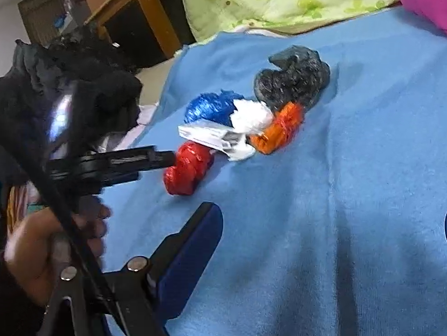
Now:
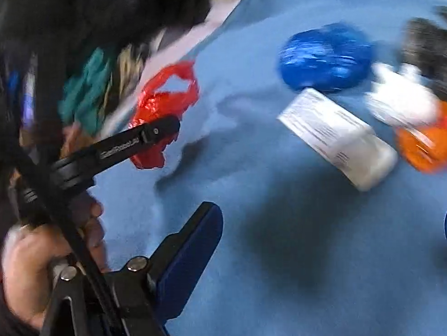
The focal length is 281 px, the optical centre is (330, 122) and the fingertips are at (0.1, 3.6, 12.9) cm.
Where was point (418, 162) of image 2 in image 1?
[261, 147]
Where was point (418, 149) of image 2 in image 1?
[261, 140]
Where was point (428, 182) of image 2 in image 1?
[271, 158]
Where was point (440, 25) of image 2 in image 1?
[274, 68]
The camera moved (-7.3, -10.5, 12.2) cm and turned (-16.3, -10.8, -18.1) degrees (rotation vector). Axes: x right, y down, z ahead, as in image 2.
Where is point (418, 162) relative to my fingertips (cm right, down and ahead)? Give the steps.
Same point in image 1: (261, 147)
Lens distortion: small
Corrected for the turn = (261, 147) rotated by (16.3, 10.8, 18.1) degrees = (322, 53)
Shift in y = 53 - 162 = -109 px
Pixels from centre = 53 - 122 = -69 px
Depth = (focal length * move down - pixels from centre * move ahead) / shift = (281 * (-10.5) - (-69) * 12.2) / (-109) = (-2950.5 - (-841.8)) / (-109) = -2108.7 / (-109) = 19.3 cm
Right of the camera ≈ 6.3 cm
Down from the camera ≈ 2.9 cm
Offset = (right, down, depth) - fingertips = (6.3, 2.9, 19.3) - (0.1, 3.6, 12.9) = (6.2, -0.7, 6.4) cm
Between the fingers? no
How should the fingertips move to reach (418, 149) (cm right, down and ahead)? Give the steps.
Same point in image 1: (261, 140)
Lens distortion: small
Corrected for the turn = (261, 140) rotated by (16.3, 10.8, 18.1) degrees = (324, 46)
Shift in y = 46 - 149 = -103 px
Pixels from centre = 46 - 122 = -76 px
Depth = (focal length * move down - pixels from centre * move ahead) / shift = (281 * (-10.5) - (-76) * 12.2) / (-103) = (-2950.5 - (-927.2)) / (-103) = -2023.3 / (-103) = 19.6 cm
Right of the camera ≈ 6.3 cm
Down from the camera ≈ 2.0 cm
Offset = (right, down, depth) - fingertips = (6.3, 2.0, 19.6) - (0.1, 3.6, 12.9) = (6.2, -1.6, 6.7) cm
Between the fingers? no
